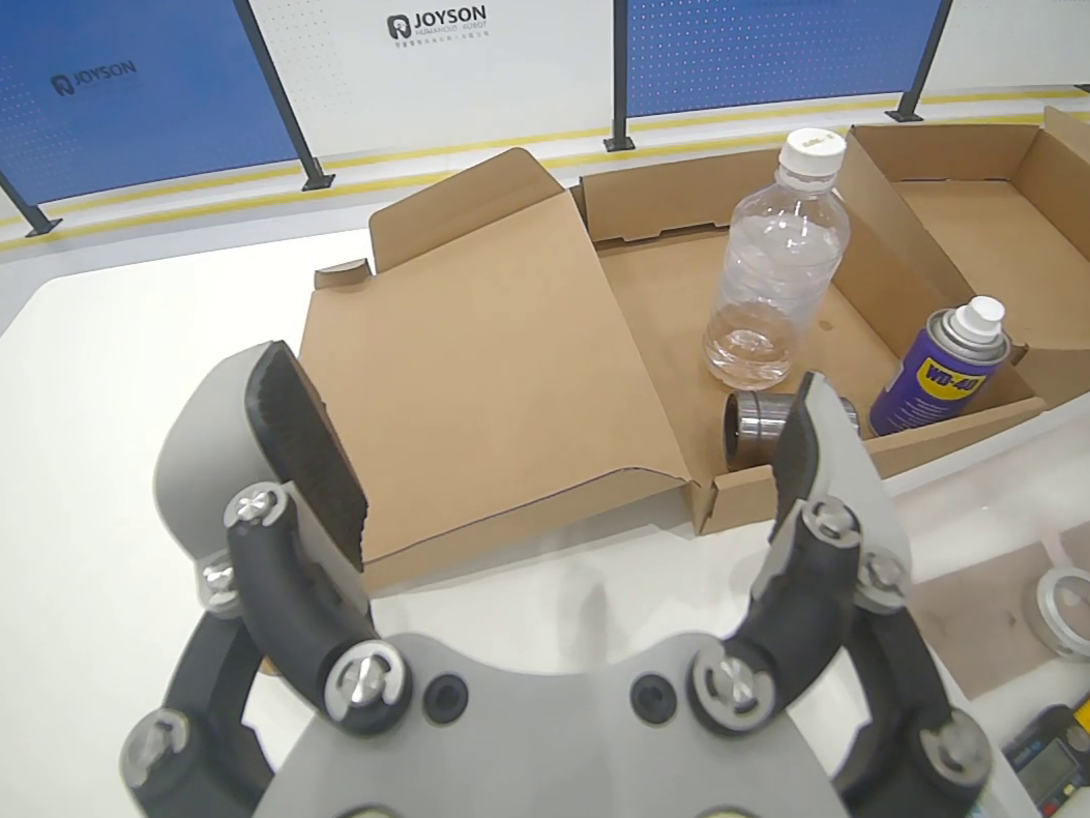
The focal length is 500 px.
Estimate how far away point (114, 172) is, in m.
2.213
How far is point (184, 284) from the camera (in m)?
0.517
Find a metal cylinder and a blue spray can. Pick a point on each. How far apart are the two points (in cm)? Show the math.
Metal cylinder: at (754, 416), depth ≈ 29.7 cm
Blue spray can: at (961, 344), depth ≈ 26.3 cm
Gap in the image plane ≈ 11.1 cm
Depth gap = 29.7 − 26.3 = 3.4 cm
Distance = √(gap in the image plane² + depth gap²) = √(11.1² + 3.4²) = 11.6 cm
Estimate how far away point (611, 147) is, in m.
2.258
